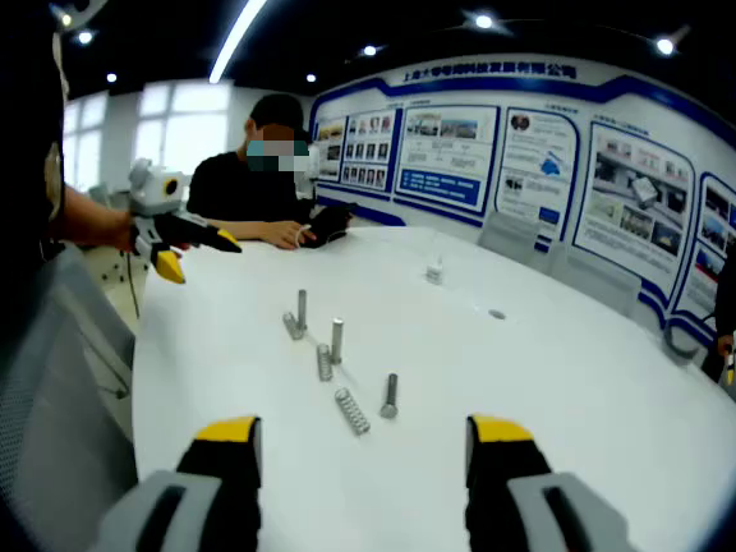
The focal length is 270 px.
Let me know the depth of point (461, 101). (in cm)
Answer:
209.3
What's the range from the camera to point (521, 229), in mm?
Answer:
1750
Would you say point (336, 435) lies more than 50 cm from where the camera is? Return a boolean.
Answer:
false
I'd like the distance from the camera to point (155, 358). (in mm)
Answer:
244
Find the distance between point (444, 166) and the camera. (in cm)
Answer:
243.8
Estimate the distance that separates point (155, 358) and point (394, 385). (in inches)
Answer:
11.4
